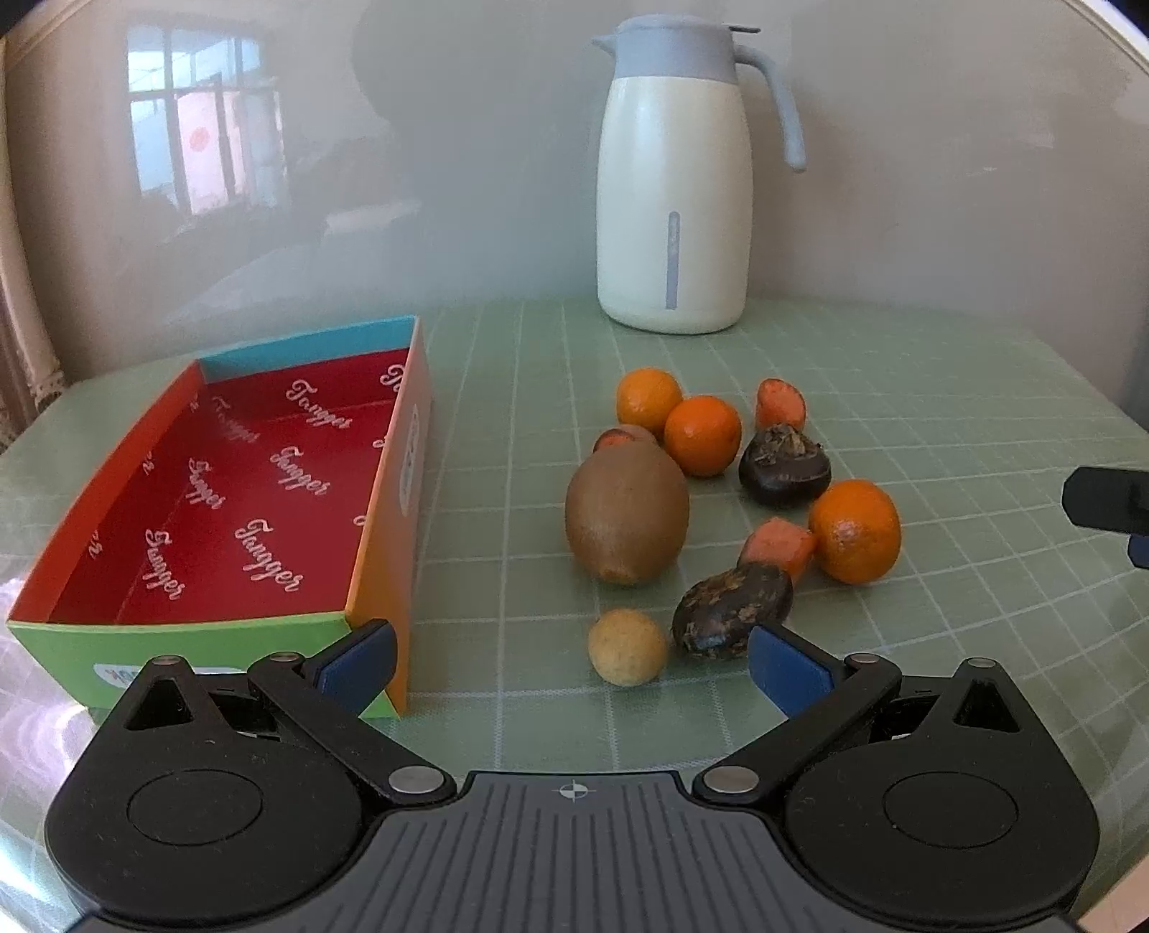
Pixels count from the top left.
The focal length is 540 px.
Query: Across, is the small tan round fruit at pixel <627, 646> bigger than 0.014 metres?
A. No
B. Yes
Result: B
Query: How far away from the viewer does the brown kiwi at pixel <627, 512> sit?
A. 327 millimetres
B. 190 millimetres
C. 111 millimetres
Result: B
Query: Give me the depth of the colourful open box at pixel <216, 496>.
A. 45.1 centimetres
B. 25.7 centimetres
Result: B
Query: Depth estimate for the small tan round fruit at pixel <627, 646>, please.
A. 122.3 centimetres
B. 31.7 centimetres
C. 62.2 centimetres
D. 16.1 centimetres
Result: D
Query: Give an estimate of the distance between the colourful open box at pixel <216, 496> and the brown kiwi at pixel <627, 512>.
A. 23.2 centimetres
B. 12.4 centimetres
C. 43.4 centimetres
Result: A
